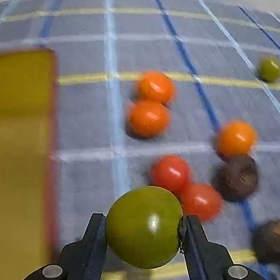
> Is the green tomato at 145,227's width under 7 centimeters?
Yes
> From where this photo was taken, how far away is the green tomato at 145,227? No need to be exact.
Estimated at 10 centimeters.
